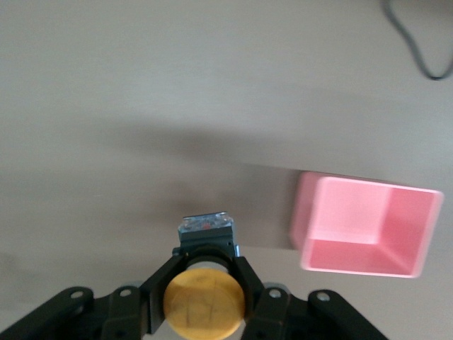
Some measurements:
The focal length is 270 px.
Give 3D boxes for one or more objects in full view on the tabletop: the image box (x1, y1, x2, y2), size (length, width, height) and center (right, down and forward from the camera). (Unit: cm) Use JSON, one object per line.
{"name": "pink plastic box", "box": [291, 172, 443, 278], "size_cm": [14.9, 11.1, 6.8], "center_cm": [16.3, 6.3, 34.0]}

